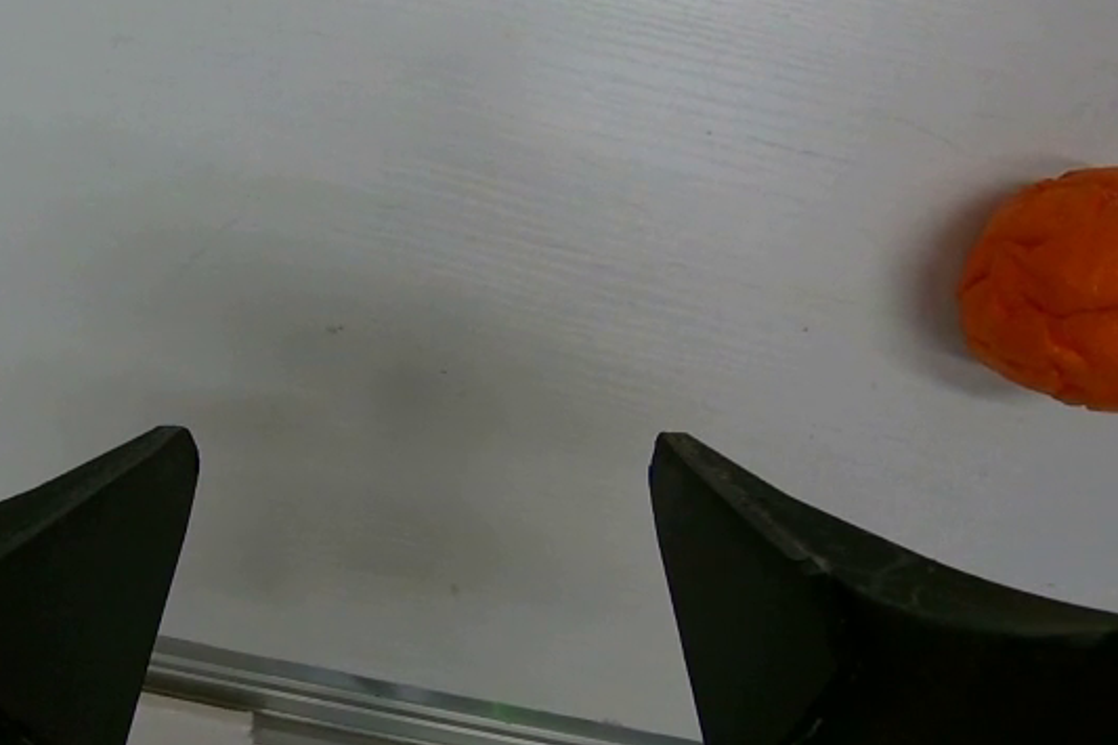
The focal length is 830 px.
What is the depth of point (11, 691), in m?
0.090
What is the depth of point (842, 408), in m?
0.273
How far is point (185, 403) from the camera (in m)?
0.279
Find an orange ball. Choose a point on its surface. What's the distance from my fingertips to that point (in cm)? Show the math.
Where the fingertips would meet: at (418, 449), depth ~ 14.9 cm
Orange ball: at (1047, 275), depth ~ 20.9 cm
Forward = object depth - fingertip depth = 20.9 - 14.9 = 6.0 cm
Right of the fingertips ~ 15.9 cm
Down from the fingertips ~ -3.7 cm
Total distance = sqrt(forward**2 + right**2 + down**2) = sqrt(6.0**2 + 15.9**2 + (-3.7)**2) = 17.4 cm
